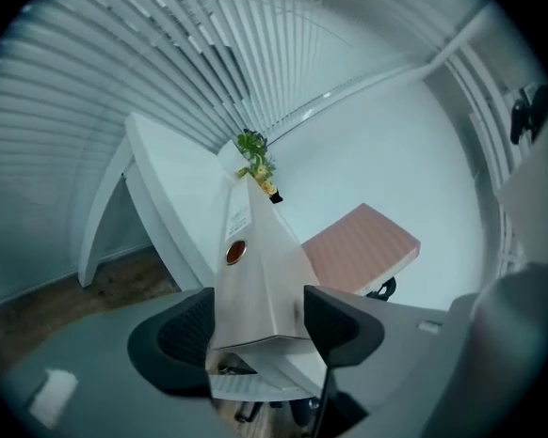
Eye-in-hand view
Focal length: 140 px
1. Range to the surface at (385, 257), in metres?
I'd say 0.291 m.
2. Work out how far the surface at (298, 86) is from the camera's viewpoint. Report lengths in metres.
I'd estimate 0.360 m.
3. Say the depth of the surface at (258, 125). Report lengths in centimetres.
Around 46.1 cm.
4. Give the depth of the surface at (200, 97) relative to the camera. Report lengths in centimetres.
Around 21.0 cm.
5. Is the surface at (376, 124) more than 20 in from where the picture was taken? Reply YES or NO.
YES
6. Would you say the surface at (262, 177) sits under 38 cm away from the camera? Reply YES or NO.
NO
